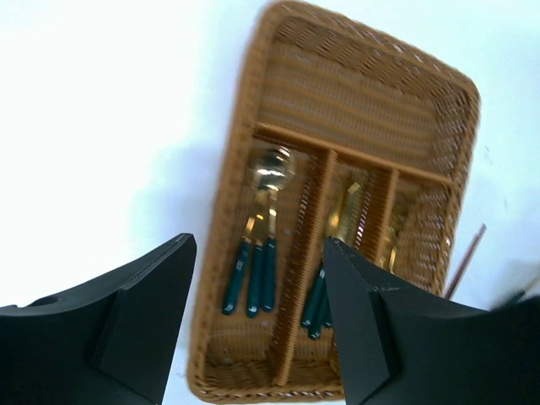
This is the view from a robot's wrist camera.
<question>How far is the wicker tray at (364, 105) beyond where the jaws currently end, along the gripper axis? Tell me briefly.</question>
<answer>Approximately 0.271 metres.</answer>
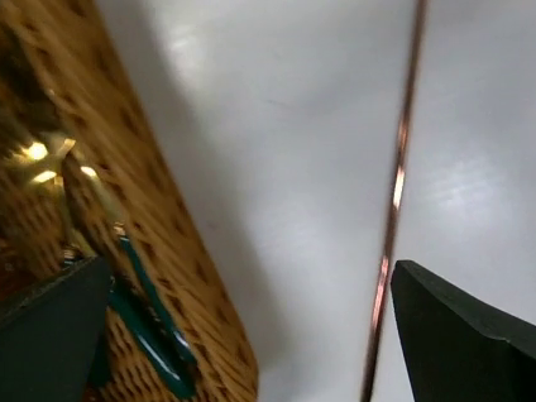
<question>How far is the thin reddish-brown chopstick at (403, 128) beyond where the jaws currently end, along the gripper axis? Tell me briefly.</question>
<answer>Approximately 0.100 metres.</answer>
